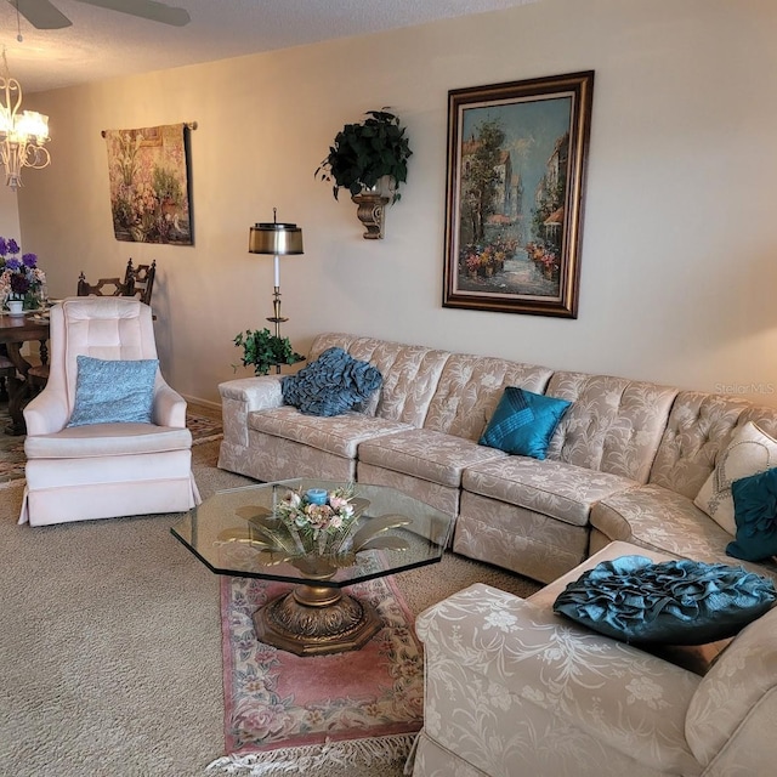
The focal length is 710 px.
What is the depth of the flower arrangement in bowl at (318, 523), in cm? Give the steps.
Endpoints: (274, 511), (361, 511)
True size ≈ 29.5 cm
Apparent size = 361 - 274 = 87 px
Distance = focal length · true size / apparent size = 710 · 29.5 / 87 = 240.7 cm
